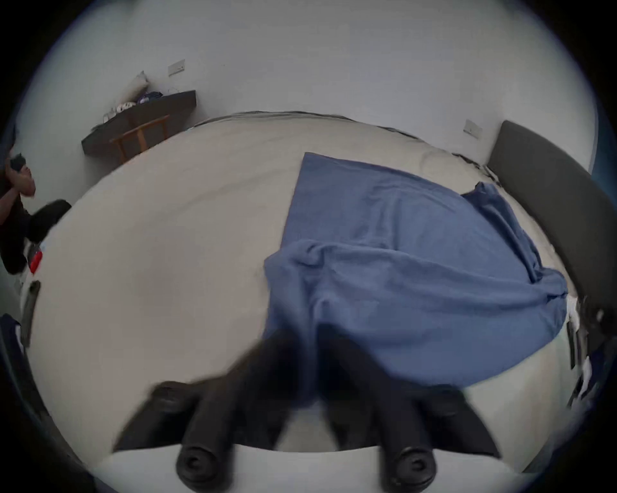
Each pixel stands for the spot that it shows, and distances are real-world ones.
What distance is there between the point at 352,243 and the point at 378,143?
569 millimetres

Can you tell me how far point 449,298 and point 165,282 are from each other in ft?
0.901

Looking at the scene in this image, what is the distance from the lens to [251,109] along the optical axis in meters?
0.972

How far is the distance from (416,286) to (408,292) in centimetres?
1.4

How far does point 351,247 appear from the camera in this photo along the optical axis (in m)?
0.164

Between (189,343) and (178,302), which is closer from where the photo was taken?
(189,343)

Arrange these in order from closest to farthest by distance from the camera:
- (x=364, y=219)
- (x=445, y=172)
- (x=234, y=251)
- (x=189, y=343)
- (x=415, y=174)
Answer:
(x=189, y=343) → (x=234, y=251) → (x=364, y=219) → (x=415, y=174) → (x=445, y=172)

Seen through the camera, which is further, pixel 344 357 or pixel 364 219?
pixel 364 219

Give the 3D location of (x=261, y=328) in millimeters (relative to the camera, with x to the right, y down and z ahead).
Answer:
(-36, 61, 125)

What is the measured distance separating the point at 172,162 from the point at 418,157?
2.515 ft

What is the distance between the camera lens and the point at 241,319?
5.03 inches

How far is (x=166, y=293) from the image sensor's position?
0.430 feet

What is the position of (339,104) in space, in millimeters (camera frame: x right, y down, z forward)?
(191, -892, 904)

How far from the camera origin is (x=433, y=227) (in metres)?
0.222

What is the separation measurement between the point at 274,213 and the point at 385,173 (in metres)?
0.239

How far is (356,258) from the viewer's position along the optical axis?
0.525 ft

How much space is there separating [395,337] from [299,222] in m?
0.153

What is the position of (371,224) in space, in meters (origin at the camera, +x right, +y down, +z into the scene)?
(0.072, -0.026, 0.202)

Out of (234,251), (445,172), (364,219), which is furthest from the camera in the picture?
(445,172)

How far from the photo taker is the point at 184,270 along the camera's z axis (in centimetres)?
15.0

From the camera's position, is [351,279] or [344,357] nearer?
[344,357]

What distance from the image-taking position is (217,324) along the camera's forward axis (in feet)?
0.400

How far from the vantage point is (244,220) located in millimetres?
204
